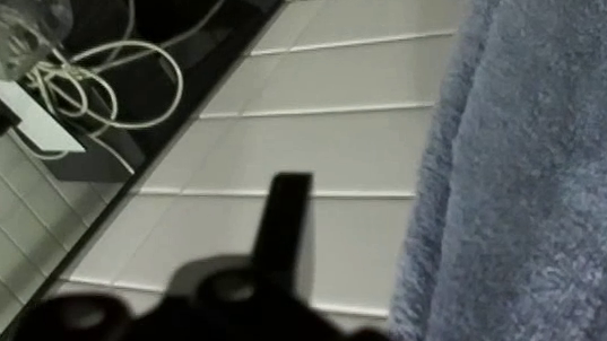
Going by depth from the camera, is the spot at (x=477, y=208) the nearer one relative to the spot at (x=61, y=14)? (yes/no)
Yes.
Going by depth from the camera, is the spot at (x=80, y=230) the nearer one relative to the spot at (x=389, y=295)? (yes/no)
No.
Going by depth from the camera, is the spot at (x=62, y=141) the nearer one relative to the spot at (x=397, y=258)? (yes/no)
No.
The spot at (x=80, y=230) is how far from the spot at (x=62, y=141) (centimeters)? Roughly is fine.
It comes to 33 centimeters.
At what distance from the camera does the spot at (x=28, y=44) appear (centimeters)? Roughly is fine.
It's roughly 126 centimeters from the lens.
